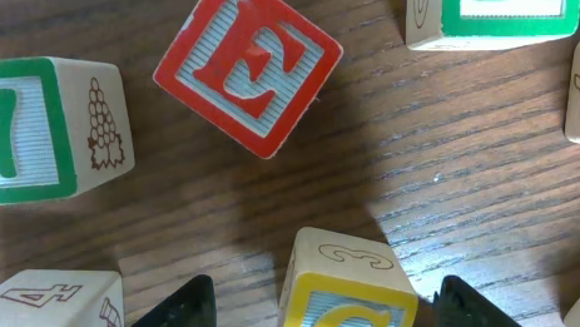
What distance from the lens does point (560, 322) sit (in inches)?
4.88

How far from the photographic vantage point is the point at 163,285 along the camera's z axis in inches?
4.97

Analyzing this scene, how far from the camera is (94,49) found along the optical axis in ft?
0.377

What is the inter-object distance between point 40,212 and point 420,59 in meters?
0.118

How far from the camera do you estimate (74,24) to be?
11.4 centimetres

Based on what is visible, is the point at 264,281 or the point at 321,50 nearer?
the point at 321,50

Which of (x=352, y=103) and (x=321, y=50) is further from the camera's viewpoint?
(x=352, y=103)

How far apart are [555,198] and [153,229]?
121 millimetres

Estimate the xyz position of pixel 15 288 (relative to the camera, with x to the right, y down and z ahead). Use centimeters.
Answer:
(-7.3, 3.3, 11.4)

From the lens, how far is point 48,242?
0.125 m

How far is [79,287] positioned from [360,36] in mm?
103

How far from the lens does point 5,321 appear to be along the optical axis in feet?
0.326

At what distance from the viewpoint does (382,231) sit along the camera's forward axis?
0.396ft

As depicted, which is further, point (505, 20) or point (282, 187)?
point (282, 187)

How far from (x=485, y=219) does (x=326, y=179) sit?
0.050 m

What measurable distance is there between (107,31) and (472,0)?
9.4cm

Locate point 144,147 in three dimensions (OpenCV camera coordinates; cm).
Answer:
(-4.1, -0.5, 11.9)

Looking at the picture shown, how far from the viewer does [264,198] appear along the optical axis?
0.120 m

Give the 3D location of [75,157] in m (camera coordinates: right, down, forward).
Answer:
(-0.045, -0.001, 0.090)

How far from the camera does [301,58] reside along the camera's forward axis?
0.083 metres

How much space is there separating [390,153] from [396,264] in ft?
0.103
